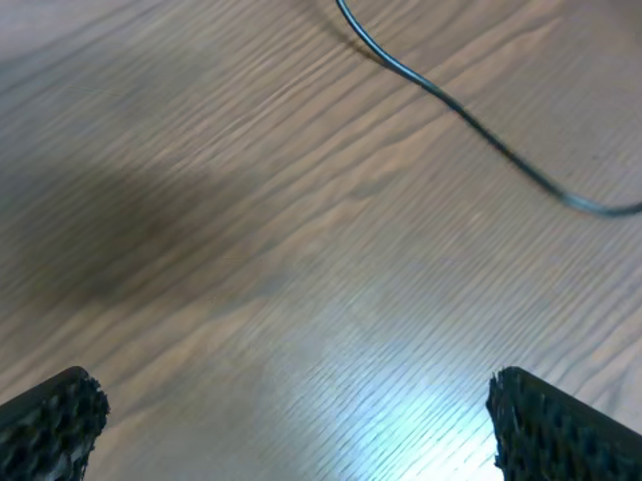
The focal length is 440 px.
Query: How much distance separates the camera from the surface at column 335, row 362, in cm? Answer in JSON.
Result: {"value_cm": 25.1}
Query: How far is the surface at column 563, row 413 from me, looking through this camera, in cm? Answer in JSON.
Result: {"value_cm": 7.4}
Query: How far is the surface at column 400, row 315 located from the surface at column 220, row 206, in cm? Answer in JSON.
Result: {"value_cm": 12.7}
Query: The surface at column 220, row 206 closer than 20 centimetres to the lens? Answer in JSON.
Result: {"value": false}
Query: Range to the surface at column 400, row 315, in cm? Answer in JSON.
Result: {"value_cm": 26.2}
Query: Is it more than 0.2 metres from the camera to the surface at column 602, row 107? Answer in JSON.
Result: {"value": true}
